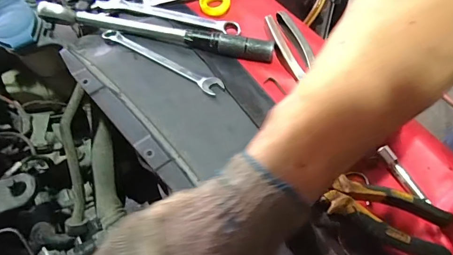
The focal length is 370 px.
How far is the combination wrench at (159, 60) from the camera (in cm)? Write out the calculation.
Opposite edges: (104, 31), (223, 90)
Actual size across the view ≈ 15.8 cm
Size in pixels = sqrt((223 - 104)^2 + (90 - 31)^2) = 133 px
Depth = focal length * actual size / size in pixels = 370 * 15.8 / 133 = 44.0 cm
